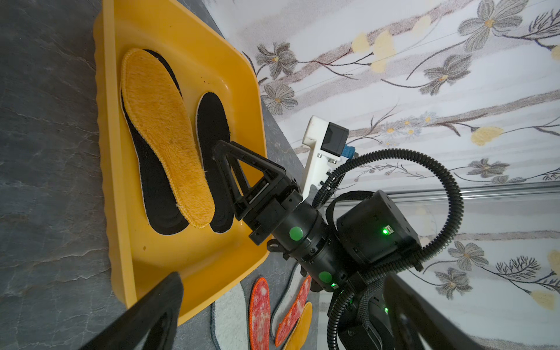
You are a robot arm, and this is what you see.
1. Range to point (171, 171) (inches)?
9.7 inches
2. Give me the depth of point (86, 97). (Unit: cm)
20.8 centimeters
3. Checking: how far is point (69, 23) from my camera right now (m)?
0.203 meters
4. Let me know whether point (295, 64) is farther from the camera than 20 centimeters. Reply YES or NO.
YES
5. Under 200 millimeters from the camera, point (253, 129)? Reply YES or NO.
NO
